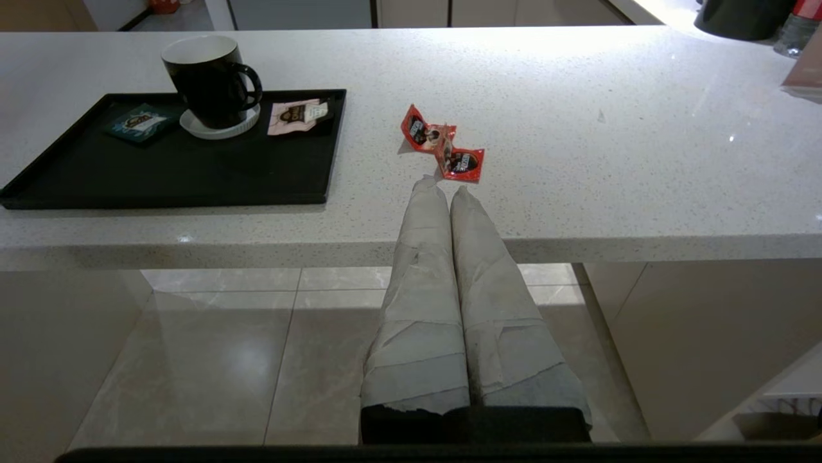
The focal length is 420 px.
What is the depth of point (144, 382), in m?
1.251
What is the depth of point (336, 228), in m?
0.411
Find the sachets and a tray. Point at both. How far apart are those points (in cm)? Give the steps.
Sachets: pixel (443, 145), depth ≈ 49.5 cm
Tray: pixel (161, 187), depth ≈ 45.2 cm
Offset in the image plane ≈ 31.5 cm
Depth offset = 49.5 - 45.2 = 4.3 cm
Total distance = sqrt(offset in the image plane^2 + depth offset^2) = sqrt(31.5^2 + 4.3^2) = 31.8 cm
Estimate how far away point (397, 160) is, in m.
0.487
